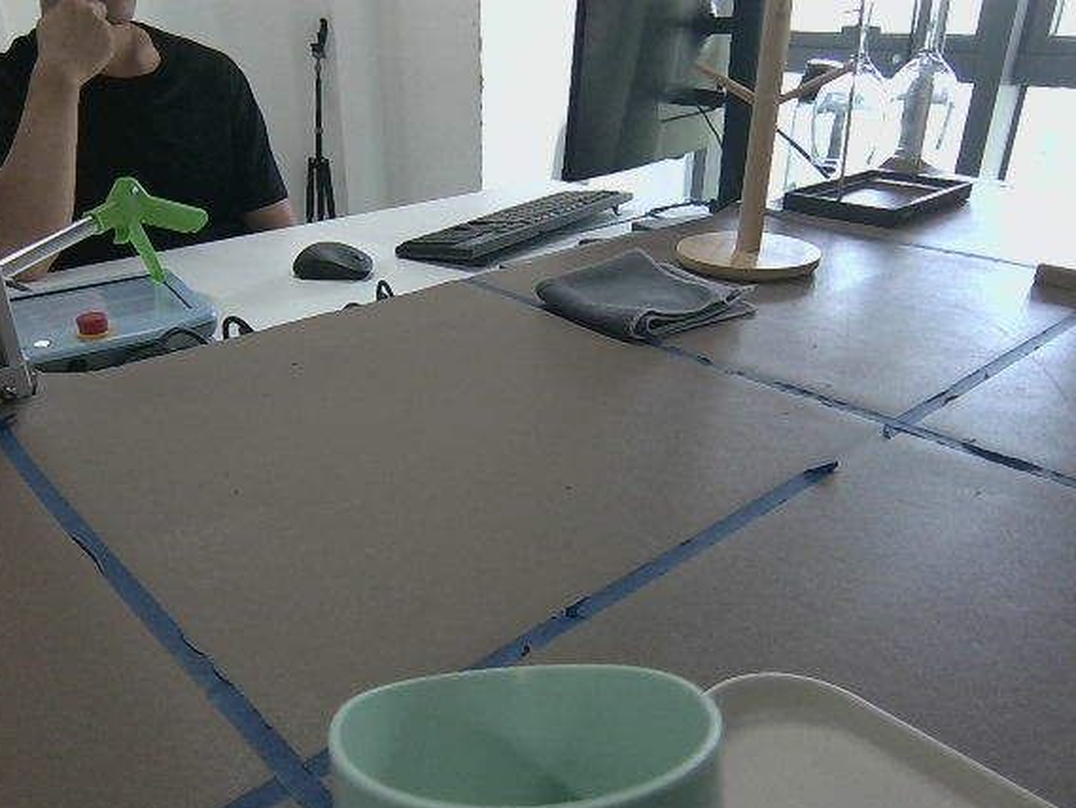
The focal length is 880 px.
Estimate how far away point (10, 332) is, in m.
0.53
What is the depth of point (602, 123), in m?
1.01
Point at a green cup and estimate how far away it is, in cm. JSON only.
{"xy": [528, 786], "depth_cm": 17.2}
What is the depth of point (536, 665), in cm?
33.0
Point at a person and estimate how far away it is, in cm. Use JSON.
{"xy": [133, 114], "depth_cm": 131.7}
